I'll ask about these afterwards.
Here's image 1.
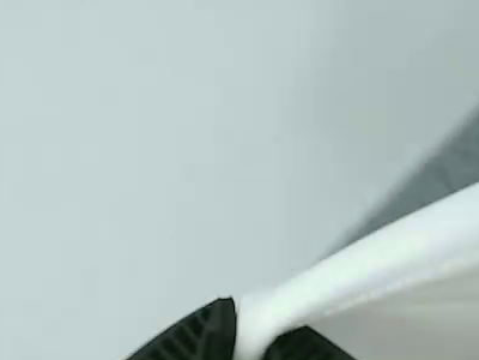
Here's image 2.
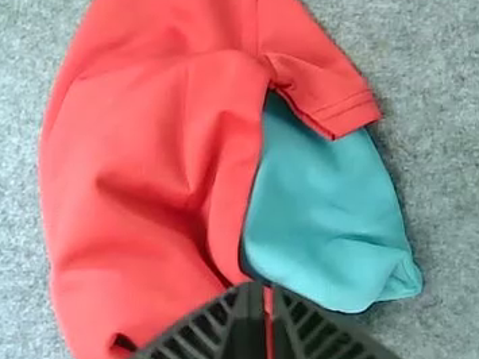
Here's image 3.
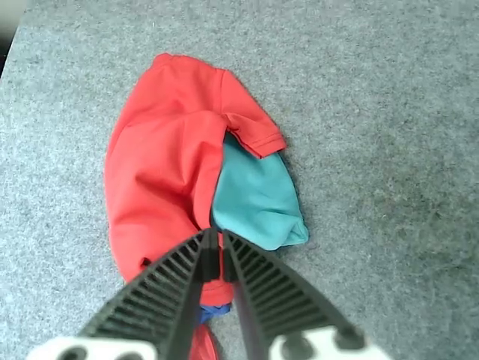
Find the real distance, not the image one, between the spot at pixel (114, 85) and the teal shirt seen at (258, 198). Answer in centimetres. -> 23.0 centimetres.
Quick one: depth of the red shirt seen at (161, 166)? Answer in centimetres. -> 26.5 centimetres.
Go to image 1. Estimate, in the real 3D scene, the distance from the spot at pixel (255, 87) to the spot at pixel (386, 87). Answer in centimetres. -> 11.0 centimetres.
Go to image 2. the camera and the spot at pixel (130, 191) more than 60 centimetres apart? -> Nope.
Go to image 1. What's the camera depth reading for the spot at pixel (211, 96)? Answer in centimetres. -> 39.8 centimetres.
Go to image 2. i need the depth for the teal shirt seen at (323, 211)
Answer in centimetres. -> 28.4 centimetres.
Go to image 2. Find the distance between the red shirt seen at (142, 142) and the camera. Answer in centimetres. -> 25.8 centimetres.
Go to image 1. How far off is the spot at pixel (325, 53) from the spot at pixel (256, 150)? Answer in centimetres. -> 8.9 centimetres.
